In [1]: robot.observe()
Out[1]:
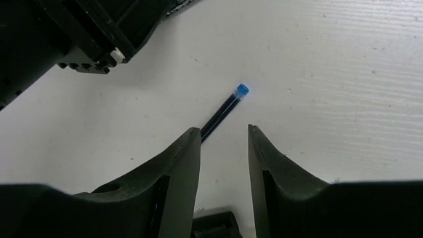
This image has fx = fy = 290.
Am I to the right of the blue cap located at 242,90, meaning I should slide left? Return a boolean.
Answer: False
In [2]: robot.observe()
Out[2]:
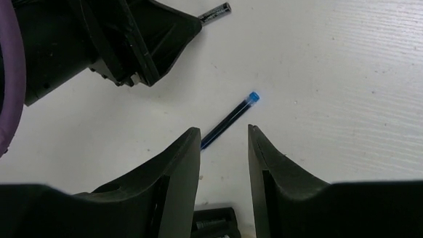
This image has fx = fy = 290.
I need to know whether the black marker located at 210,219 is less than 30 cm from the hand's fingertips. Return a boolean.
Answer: True
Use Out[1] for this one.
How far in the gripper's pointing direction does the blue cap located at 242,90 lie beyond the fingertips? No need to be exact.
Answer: 8 cm.
